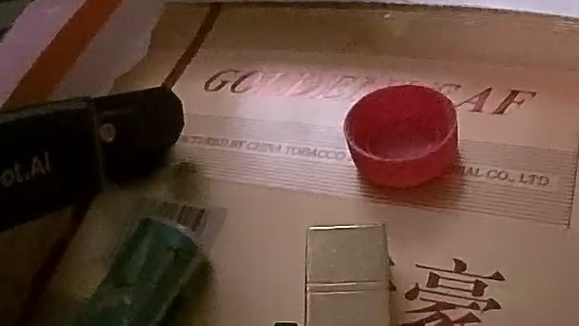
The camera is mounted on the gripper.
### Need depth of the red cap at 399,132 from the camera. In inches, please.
approximately 6.3 in

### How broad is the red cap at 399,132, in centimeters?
approximately 2.9 cm

